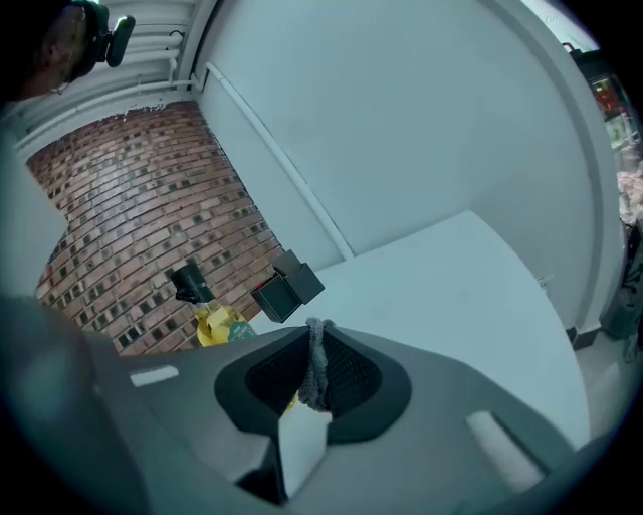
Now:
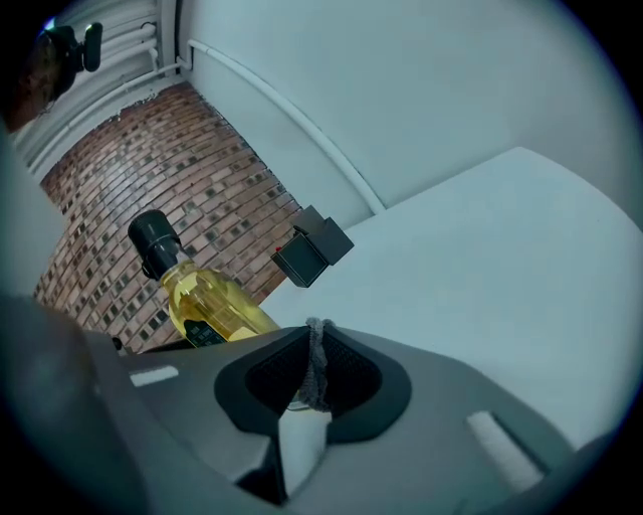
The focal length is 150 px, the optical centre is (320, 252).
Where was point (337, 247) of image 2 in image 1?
[310, 289]
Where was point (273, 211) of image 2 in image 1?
[254, 246]
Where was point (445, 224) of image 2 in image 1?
[394, 279]
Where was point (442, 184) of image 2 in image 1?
[401, 240]
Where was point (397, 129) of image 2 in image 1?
[368, 192]
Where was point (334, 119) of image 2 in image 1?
[318, 175]
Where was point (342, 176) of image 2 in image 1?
[319, 224]
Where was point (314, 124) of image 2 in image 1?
[301, 176]
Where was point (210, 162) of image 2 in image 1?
[201, 189]
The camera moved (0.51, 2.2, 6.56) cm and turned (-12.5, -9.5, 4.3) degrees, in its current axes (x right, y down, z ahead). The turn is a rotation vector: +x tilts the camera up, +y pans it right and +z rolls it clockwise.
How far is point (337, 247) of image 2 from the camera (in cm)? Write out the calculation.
Match in image 1: (310, 289)
Lens distortion: small
Without the rotation = (310, 289) rotated by (12.5, 9.5, -4.3) degrees = (336, 255)
Disparity in y = 255 - 247 = 8 px, too small to triangulate
Estimated depth ~ 37.1 cm
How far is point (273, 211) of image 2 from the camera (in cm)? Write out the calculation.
Match in image 1: (254, 246)
Lens distortion: small
Without the rotation = (254, 246) rotated by (12.5, 9.5, -4.3) degrees = (279, 218)
Disparity in y = 218 - 211 = 7 px, too small to triangulate
Estimated depth ~ 73.0 cm
